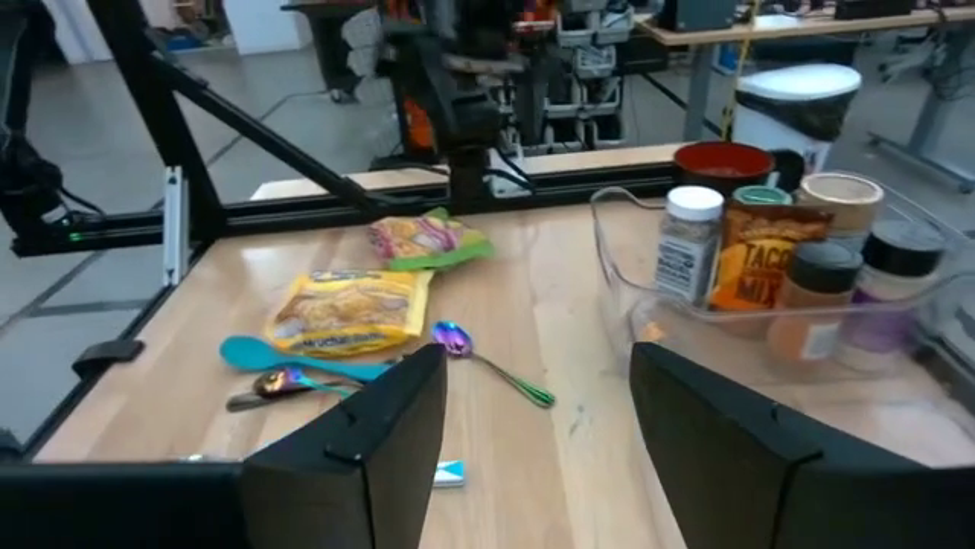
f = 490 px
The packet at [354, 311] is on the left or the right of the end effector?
From the hand's current position, the packet at [354, 311] is to the left.

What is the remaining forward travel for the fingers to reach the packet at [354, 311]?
The gripper's remaining advance to be level with the packet at [354, 311] is 12.4 in.

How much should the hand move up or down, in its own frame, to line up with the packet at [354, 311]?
For the arm to point straight at the packet at [354, 311], its up/down shift in the gripper's frame is 5.2 in down.

